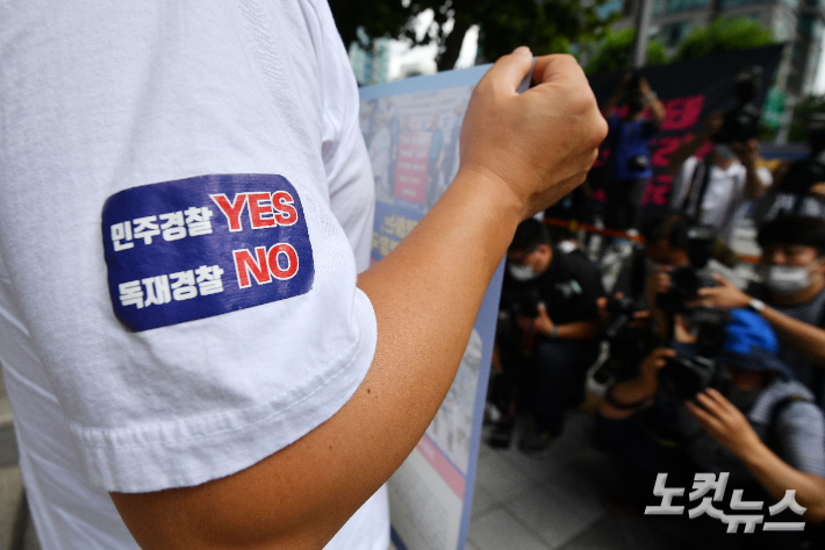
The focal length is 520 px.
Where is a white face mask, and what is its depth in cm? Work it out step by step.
Location: (787, 278)
Edges: (765, 278), (811, 280)
Apparent size = √((811 - 765)² + (280 - 278)²) = 46 px
Actual size ≈ 14.2 cm
Depth = focal length × actual size / apparent size = 520 × 14.2 / 46 = 160.5 cm
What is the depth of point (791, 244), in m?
1.593
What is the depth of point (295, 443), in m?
0.407
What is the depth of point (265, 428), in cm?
39.7
